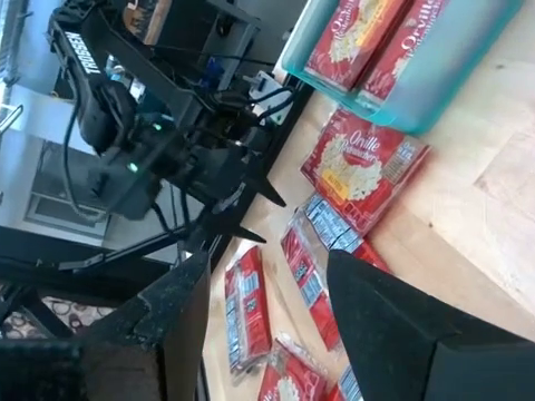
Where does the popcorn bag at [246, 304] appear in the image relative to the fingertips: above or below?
Below.
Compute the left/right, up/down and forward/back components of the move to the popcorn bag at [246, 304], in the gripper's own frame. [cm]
Right by 1.0cm, then down by 26.0cm, then forward by 33.2cm.
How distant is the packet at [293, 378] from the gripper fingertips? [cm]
Approx. 32.2cm.
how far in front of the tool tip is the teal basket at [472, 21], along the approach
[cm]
Approx. 21.5cm.
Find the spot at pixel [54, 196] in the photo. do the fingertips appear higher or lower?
Lower.
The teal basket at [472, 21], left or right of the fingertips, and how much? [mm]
Right by 177mm.
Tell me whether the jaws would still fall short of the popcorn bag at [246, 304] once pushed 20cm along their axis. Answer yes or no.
Yes.
